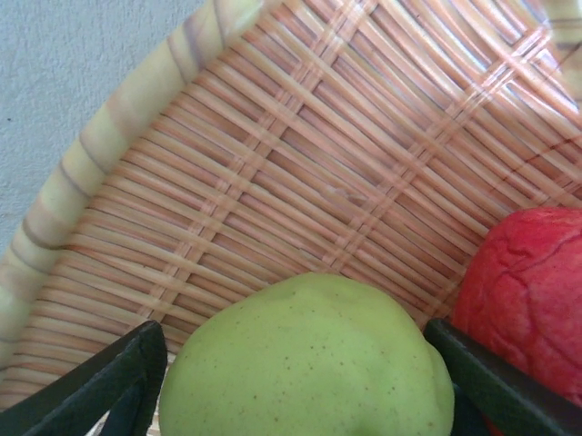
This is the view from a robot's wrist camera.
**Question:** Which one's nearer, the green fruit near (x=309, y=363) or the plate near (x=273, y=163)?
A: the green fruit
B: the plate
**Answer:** A

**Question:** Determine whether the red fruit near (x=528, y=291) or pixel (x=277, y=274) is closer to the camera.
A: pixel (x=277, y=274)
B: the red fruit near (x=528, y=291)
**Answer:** B

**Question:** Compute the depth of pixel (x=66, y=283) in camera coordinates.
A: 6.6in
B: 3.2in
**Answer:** B

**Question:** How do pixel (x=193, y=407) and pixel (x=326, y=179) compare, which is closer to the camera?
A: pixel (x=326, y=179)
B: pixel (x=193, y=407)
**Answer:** B

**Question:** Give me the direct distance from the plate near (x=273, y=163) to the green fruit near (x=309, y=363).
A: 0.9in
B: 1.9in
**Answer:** B

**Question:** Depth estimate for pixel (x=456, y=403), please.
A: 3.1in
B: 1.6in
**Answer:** A

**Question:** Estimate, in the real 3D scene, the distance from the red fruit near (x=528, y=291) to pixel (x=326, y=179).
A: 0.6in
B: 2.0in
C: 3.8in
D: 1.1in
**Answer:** B

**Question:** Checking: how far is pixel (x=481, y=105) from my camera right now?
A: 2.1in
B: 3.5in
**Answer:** B

